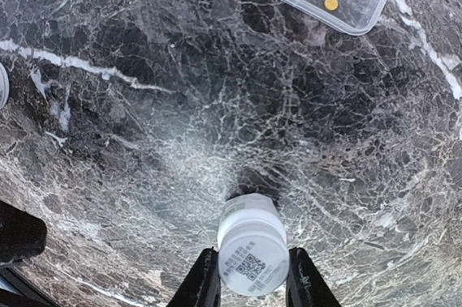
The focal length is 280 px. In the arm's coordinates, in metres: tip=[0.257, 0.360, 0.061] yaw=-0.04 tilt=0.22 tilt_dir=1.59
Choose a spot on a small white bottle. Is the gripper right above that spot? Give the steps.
Small white bottle: pixel (253, 254)
Going straight down, the gripper lands at: (253, 260)
Error right in the image ≈ 0.001 m
Error up in the image ≈ 0.008 m
Image right, in the arm's axes = (cos(yaw), sin(yaw)) = (cos(-0.04), sin(-0.04)) = (0.999, -0.040)
Image up, in the arm's axes = (-sin(yaw), cos(yaw)) = (0.040, 0.999)
Move = error right × image right + error up × image up = 0.001 × (0.999, -0.040) + 0.008 × (0.040, 0.999) = (0.001, 0.008) m
Target = tip + move = (0.257, 0.360) + (0.001, 0.008) = (0.258, 0.368) m
Length of the move = √(0.001² + 0.008²) = 0.008 m
Lined up (within 0.02 m)? 0.008 < 0.02, so yes
